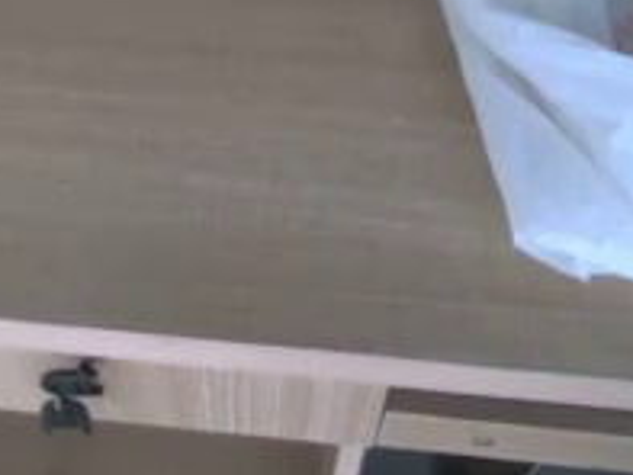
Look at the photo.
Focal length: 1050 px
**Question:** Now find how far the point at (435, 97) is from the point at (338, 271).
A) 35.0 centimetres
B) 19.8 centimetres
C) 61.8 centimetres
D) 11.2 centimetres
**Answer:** D) 11.2 centimetres

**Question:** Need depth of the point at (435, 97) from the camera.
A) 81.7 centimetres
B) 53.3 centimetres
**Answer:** B) 53.3 centimetres

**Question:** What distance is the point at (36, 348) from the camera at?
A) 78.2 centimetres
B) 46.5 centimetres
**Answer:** B) 46.5 centimetres

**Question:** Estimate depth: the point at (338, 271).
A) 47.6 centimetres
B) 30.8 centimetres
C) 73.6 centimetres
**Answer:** A) 47.6 centimetres

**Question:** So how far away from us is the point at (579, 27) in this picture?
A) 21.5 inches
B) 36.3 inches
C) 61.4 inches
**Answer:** A) 21.5 inches

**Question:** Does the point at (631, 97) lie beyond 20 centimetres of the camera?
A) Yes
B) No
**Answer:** A) Yes

